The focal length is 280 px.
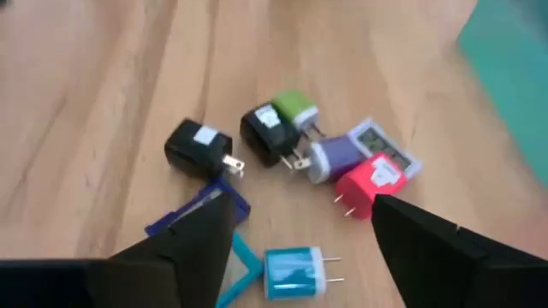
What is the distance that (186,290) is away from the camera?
2.52 inches

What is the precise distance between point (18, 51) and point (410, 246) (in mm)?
341

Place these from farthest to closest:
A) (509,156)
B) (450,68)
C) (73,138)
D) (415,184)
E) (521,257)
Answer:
(450,68)
(509,156)
(415,184)
(73,138)
(521,257)

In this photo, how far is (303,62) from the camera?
29.7 centimetres

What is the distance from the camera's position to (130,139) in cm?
22.1

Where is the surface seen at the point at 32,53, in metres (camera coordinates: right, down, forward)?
(-0.220, -0.094, 0.249)

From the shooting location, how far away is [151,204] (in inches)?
7.75

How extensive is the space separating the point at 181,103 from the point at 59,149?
0.098 metres

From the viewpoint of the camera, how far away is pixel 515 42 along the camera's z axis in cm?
28.0

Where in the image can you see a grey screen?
[384, 146]

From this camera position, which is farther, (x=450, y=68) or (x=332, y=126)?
(x=450, y=68)

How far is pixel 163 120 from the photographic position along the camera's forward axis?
0.235 meters

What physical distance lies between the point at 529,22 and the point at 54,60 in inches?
17.63

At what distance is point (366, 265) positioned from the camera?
19.8cm

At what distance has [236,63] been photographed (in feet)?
0.924

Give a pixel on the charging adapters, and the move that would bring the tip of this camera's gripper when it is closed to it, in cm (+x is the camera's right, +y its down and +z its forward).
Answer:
(290,141), offset (0.1, -3.0, 10.2)

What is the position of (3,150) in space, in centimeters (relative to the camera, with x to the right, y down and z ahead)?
(-19.8, -0.4, 20.1)

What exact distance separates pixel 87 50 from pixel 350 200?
0.276 meters

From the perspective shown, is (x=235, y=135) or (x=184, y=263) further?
(x=235, y=135)
